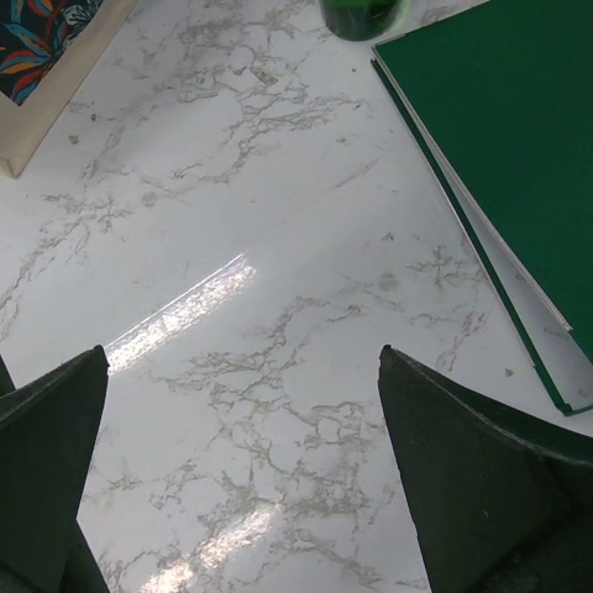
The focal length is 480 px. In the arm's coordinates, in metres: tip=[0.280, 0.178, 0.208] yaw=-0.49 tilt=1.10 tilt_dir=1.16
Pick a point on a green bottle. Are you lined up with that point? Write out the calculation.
Green bottle: at (352, 19)
Spot straight below the gripper: (290, 390)
Gap right in the picture ~ 0.057 m
Gap up in the picture ~ 0.266 m
Picture right, in the arm's axes = (cos(yaw), sin(yaw)) = (cos(-0.49), sin(-0.49)) = (0.882, -0.471)
Picture up, in the arm's axes = (-sin(yaw), cos(yaw)) = (0.471, 0.882)
Move = gap right * picture right + gap up * picture up = 0.057 * (0.882, -0.471) + 0.266 * (0.471, 0.882) = (0.176, 0.208) m
Target = tip + move = (0.280, 0.178) + (0.176, 0.208) = (0.456, 0.386) m
Length of the move = sqrt(0.176**2 + 0.208**2) = 0.272 m
Lined up (within 0.02 m)? 0.272 >= 0.02, so no
